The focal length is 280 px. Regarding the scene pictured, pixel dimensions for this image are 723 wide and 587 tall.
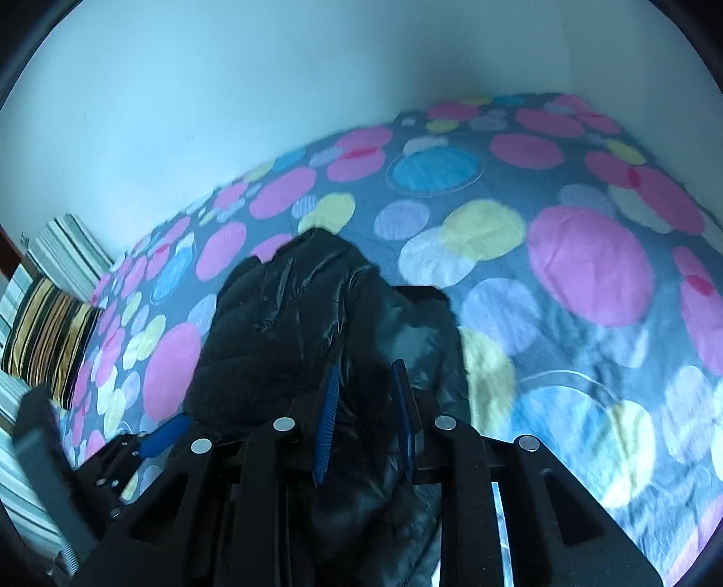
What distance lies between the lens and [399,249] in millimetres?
320

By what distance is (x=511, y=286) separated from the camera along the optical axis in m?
0.24

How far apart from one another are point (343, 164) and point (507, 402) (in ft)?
1.61

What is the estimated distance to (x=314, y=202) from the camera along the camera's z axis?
1.463ft

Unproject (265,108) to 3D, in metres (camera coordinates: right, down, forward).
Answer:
(-0.261, -0.500, 0.552)

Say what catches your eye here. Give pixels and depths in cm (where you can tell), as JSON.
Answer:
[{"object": "bedspread", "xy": [588, 271], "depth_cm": 21.4}, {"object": "jacket", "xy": [280, 343]}, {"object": "striped pillow", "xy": [50, 325]}]

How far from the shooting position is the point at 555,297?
0.706 feet

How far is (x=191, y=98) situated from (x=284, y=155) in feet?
1.11

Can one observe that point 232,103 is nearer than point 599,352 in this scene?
No

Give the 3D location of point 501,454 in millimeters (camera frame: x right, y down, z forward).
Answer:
(39, 44, 65)

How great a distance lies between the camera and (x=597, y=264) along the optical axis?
213mm

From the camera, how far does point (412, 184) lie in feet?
1.28

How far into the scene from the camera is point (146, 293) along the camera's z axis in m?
0.53

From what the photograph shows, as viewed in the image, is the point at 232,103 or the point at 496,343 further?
the point at 232,103

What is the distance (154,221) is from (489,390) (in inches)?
44.44

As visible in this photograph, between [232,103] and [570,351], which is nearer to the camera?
[570,351]

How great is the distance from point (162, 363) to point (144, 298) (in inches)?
11.13

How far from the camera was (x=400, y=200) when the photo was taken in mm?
373
